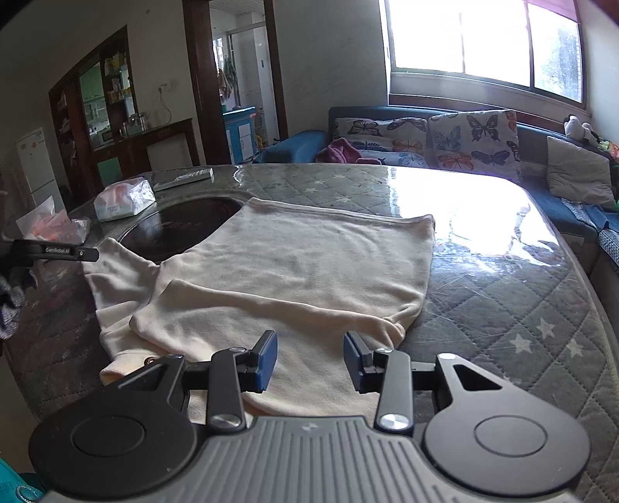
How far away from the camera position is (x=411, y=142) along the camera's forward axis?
5.080ft

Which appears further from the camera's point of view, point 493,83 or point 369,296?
point 493,83

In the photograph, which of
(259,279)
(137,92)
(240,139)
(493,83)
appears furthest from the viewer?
(240,139)

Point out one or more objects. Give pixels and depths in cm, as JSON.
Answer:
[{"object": "cream shirt", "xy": [294, 271], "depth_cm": 28.2}]

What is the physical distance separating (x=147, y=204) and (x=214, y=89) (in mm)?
2224

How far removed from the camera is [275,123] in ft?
13.096

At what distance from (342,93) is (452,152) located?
0.841 metres

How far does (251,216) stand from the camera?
15.70 inches

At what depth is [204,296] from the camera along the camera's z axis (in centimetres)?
24.7

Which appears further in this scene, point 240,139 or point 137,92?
point 240,139

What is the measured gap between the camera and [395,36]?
185.9 cm

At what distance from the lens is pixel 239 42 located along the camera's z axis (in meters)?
3.102

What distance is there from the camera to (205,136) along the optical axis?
2.263m

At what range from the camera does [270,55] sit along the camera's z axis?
1.684 metres

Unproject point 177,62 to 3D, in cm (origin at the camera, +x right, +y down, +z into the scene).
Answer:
(-115.0, -180.1, 184.9)

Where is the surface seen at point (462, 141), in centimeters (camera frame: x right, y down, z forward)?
(92.5, -76.6, 143.1)

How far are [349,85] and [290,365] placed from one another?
2.000 metres

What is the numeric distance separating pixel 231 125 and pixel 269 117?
51.39 inches
